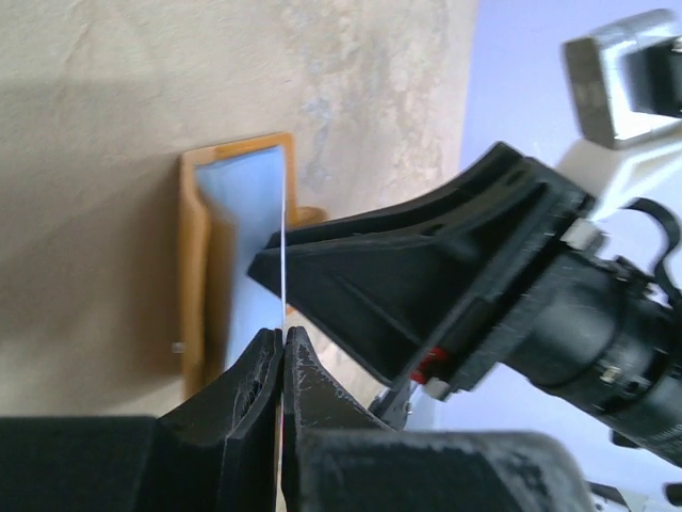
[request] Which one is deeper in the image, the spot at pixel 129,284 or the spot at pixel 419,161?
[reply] spot at pixel 419,161
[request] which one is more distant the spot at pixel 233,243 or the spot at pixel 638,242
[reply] spot at pixel 638,242
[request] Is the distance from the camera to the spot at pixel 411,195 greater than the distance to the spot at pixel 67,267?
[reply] Yes
